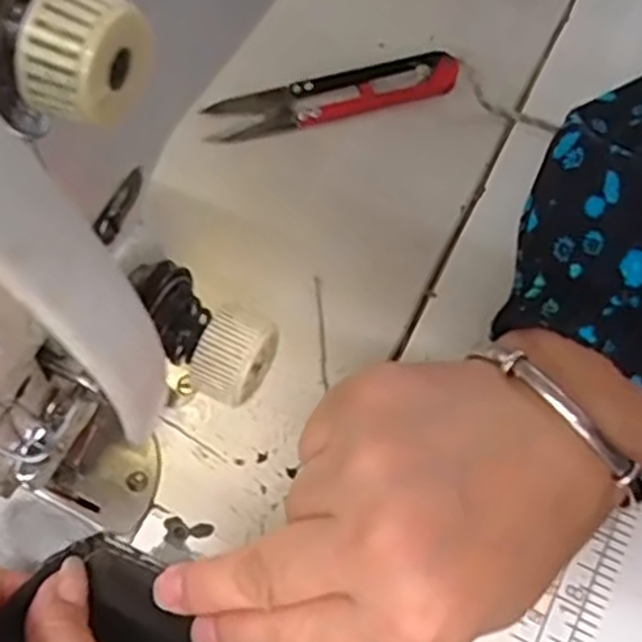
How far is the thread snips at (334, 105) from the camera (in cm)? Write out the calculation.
Endpoints: (207, 115), (458, 60)
Physical span ≈ 10.7 cm
Span in pixels = sqrt((458 - 207)^2 + (115 - 60)^2) = 257 px
Focal length ≈ 800 px
Distance from the camera = focal length * physical span / span in pixels = 800 * 10.7 / 257 = 33.3 cm
